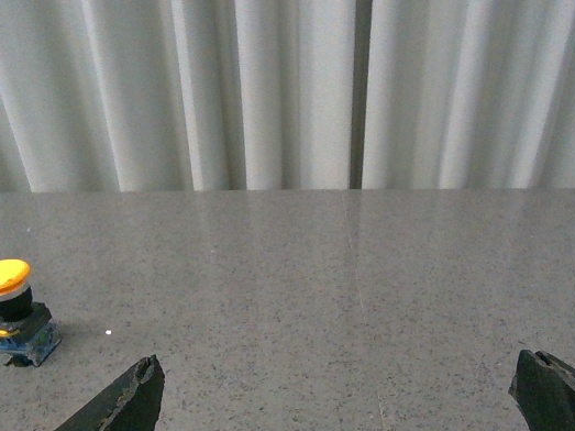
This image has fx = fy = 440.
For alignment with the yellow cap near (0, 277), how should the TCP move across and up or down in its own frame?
Left by 0.209 meters and down by 0.085 meters

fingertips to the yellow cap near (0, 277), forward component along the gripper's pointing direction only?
0.180 meters

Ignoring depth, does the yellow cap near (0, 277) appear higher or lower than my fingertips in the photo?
Higher

